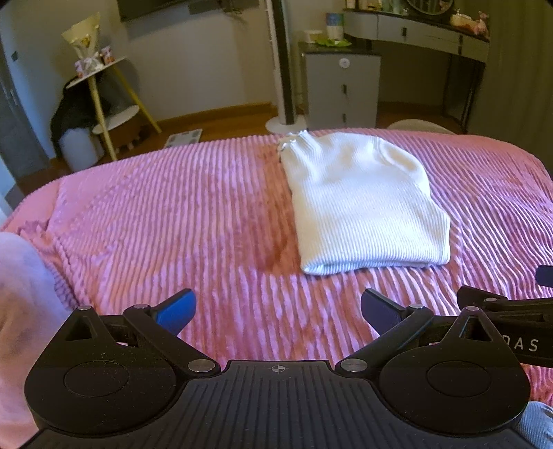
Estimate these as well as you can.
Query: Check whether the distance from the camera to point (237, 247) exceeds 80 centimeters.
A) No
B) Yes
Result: A
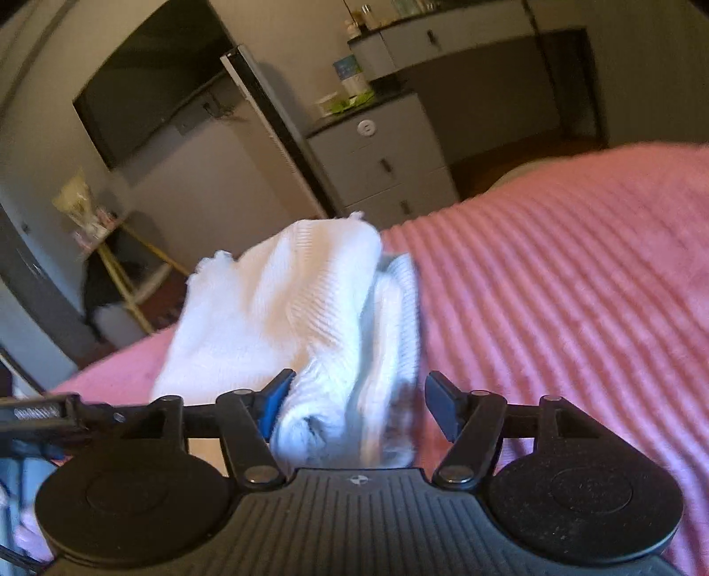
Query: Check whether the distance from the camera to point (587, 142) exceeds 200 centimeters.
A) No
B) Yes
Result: A
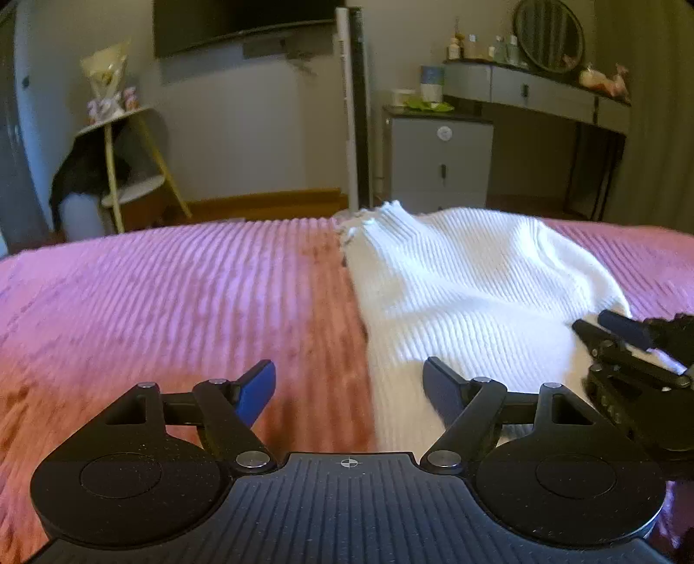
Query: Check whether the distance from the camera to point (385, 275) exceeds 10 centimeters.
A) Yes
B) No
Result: A
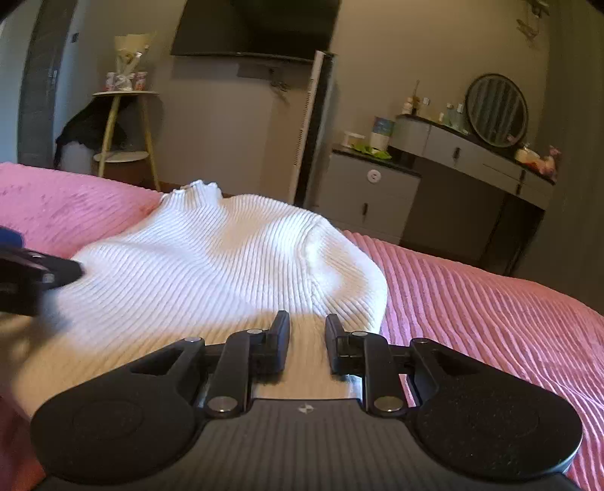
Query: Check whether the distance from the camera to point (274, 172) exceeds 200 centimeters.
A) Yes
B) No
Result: B
